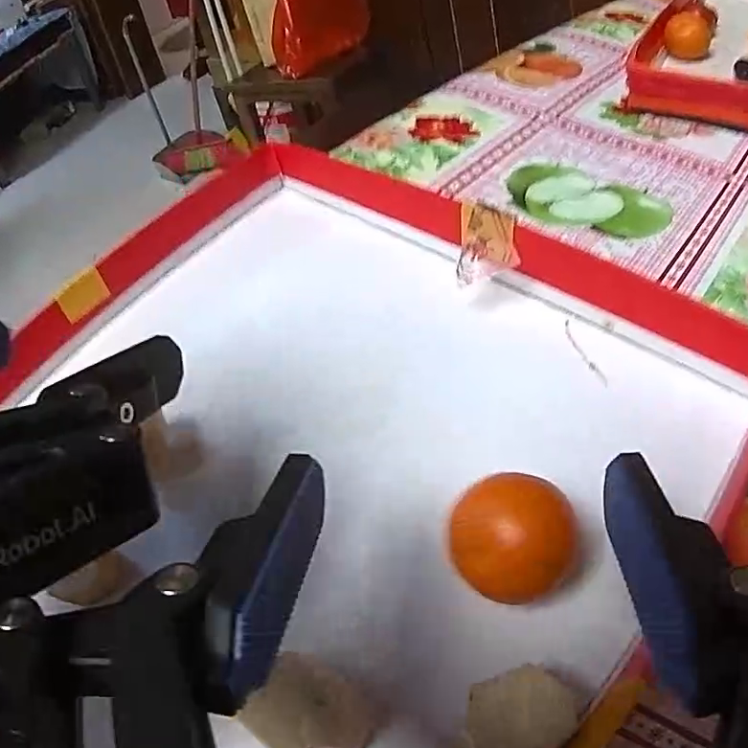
If an object sitting exactly at the photo's centre swapped places with the orange @ (x=512, y=535), which way would that object move, right or left? right
Which vertical line of a 3x3 composition grid lies farther from the orange @ (x=512, y=535): left or right? left
